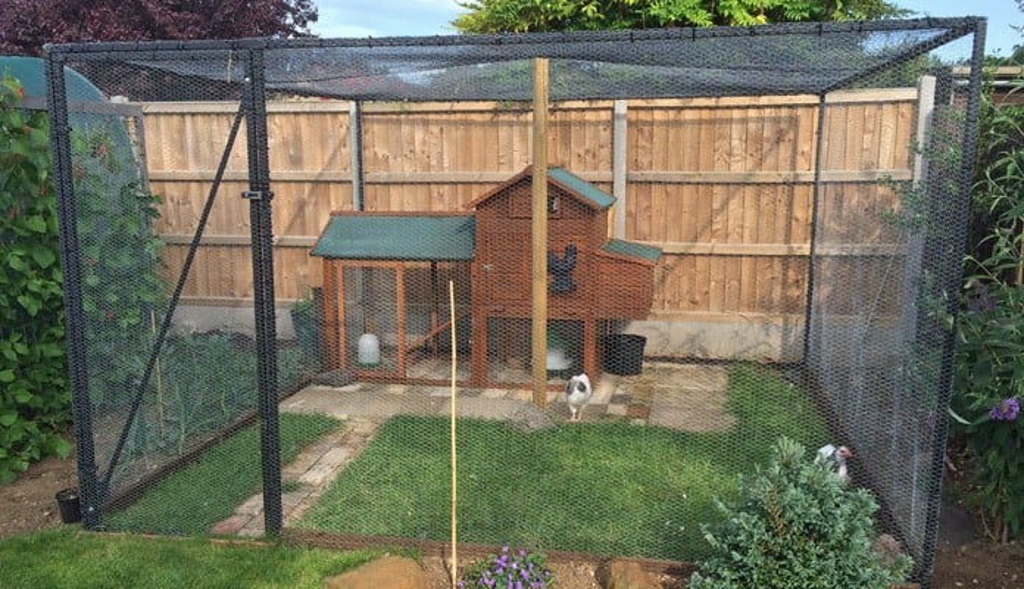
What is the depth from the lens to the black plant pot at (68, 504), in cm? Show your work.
Opposite edges: (65, 488), (74, 524)
True span across the line of sight ≈ 17.3 cm
Span in pixels = √((74 − 65)² + (524 − 488)²) = 37 px
Focal length ≈ 790 px
Distance from the camera = focal length × true span ÷ span in pixels = 790 × 17.3 ÷ 37 = 369.4 cm
